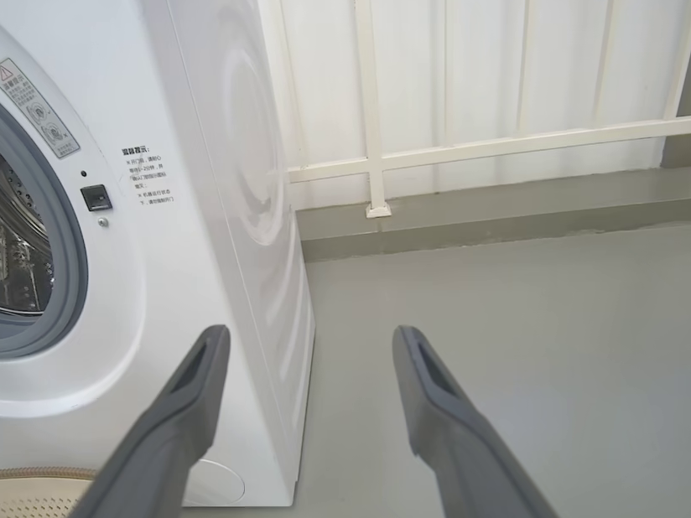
> Given the spot at (579, 256) and the spot at (283, 398), return the one closer to the camera.
The spot at (283, 398).
> camera to the spot at (544, 178) distance pls
About 122.4 cm.
> In terms of distance from the camera, does the spot at (29, 95) exceed the spot at (61, 339)? Yes or no?
No.
> does the spot at (626, 147) exceed 250 cm in distance from the camera
Yes or no?
No.
> How far is the spot at (615, 308) from me, looking through this camera?
About 80.4 cm.
